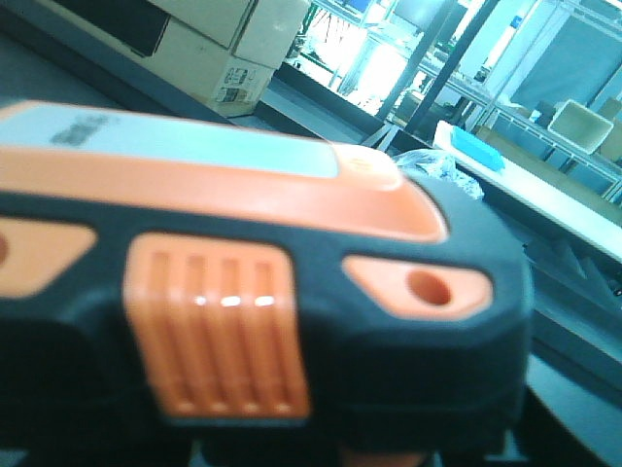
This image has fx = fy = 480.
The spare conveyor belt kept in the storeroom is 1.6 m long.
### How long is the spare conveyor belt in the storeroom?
1.6 m

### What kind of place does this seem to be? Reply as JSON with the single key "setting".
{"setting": "indoor workshop or warehouse"}

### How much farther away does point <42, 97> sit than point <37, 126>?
25.1 in

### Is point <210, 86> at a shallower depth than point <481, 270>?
nope

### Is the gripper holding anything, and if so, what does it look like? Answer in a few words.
No gripper or grasp is clearly visible.

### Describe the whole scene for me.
A black and orange device or case with rounded corners fills much of the foreground, slightly blurred. Behind it are cardboard boxes, a long white surface with something bright blue on it, and metal shelving. The view is tilted, and bright light comes from the background.

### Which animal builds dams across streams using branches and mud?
The beaver

